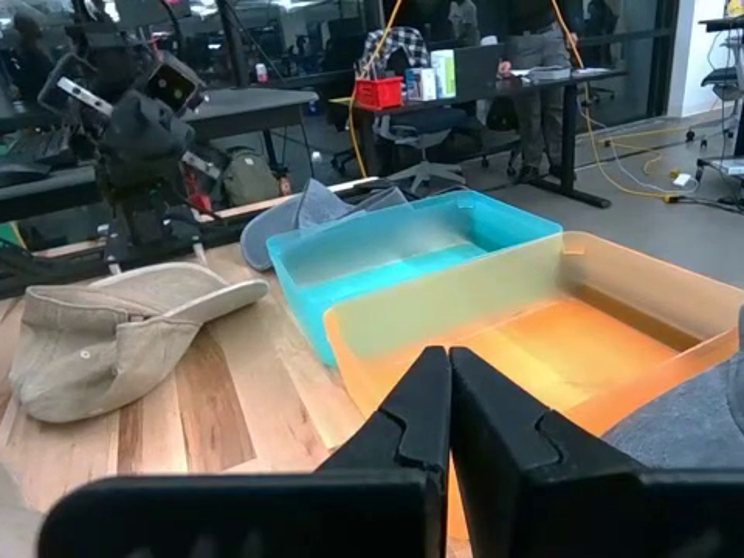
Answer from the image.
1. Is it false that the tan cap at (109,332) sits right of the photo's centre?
yes
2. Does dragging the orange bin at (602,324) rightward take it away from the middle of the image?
yes
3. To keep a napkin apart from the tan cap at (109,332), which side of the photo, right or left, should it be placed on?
right
